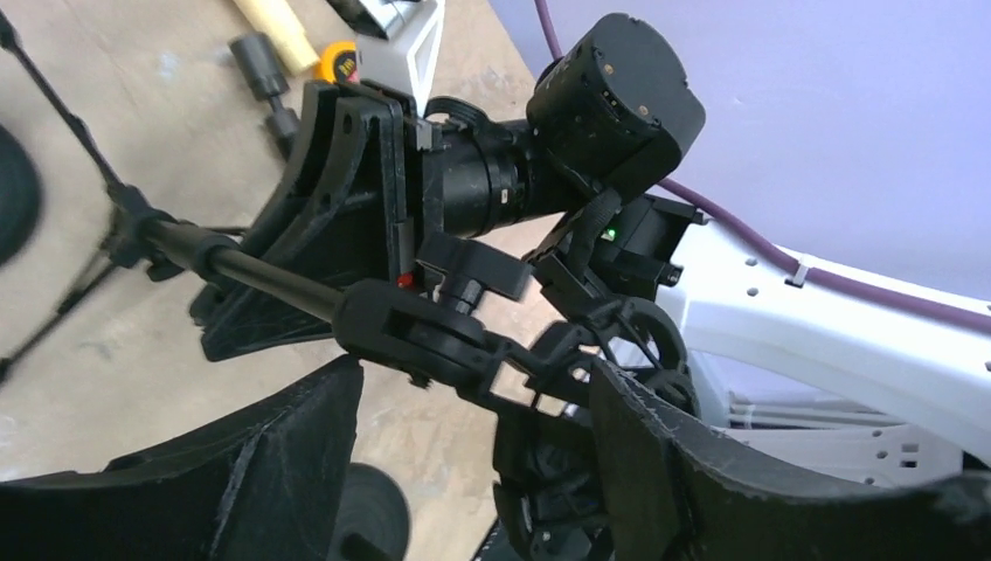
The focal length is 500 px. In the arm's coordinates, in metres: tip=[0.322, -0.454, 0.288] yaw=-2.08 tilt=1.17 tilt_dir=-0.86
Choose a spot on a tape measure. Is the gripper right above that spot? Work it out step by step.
Tape measure: pixel (339, 59)
Going straight down, the gripper lands at: (476, 367)
Gap right in the image ≈ 0.033 m (measured in the arm's xy plane; from this camera angle, the point appears left of the landing spot)
Gap up in the image ≈ 0.250 m
Image right, in the arm's axes = (cos(yaw), sin(yaw)) = (cos(-2.08), sin(-2.08)) = (-0.487, -0.873)
Image up, in the arm's axes = (-sin(yaw), cos(yaw)) = (0.873, -0.487)
Move = gap right * image right + gap up * image up = 0.033 * (-0.487, -0.873) + 0.250 * (0.873, -0.487) = (0.202, -0.151) m
Target = tip + move = (0.322, -0.454) + (0.202, -0.151) = (0.524, -0.605) m
Length of the move = sqrt(0.202^2 + (-0.151)^2) = 0.252 m
Lined up (within 0.02 m)? 0.252 >= 0.02, so no
